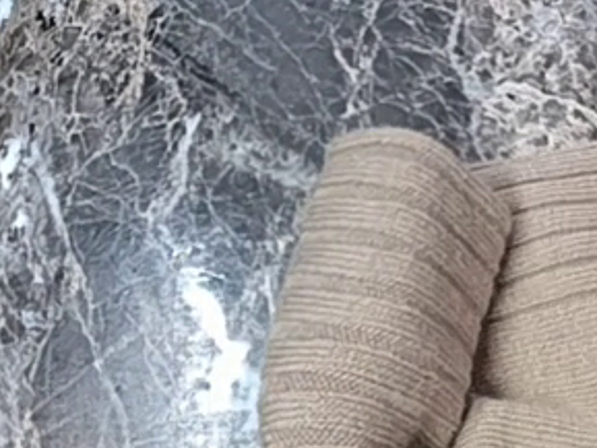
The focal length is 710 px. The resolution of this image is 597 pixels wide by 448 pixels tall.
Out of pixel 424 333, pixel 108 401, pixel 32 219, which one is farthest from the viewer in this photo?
pixel 32 219

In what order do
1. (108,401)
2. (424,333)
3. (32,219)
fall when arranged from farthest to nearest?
(32,219)
(108,401)
(424,333)

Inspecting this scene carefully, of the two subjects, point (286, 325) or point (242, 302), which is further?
point (242, 302)

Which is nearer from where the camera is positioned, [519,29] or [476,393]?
[476,393]

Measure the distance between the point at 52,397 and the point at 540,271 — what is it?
3.58 inches

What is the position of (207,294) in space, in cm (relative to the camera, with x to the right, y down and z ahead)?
(-1.7, 1.3, 12.9)

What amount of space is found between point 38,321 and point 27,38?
7.6 cm

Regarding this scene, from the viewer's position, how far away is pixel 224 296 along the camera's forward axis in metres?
0.128

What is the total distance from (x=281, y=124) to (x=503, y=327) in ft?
0.196

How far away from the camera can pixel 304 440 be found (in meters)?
0.084

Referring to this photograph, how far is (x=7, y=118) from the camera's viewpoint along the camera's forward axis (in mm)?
159

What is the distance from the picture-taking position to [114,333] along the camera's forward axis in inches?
5.12

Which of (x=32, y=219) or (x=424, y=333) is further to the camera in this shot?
(x=32, y=219)

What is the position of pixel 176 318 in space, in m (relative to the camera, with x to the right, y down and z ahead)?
(-0.022, 0.018, 0.128)

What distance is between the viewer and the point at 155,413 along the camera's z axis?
0.122 meters

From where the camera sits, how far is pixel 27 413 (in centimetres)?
12.7

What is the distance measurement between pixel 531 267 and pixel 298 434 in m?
0.049

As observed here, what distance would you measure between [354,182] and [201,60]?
0.066 metres

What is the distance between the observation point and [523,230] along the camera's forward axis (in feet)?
0.370

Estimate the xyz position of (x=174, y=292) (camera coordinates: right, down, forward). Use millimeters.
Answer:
(-23, 13, 131)

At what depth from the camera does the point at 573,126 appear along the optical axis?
124 mm

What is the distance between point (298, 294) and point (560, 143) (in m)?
0.060

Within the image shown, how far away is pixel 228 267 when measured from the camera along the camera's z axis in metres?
0.130
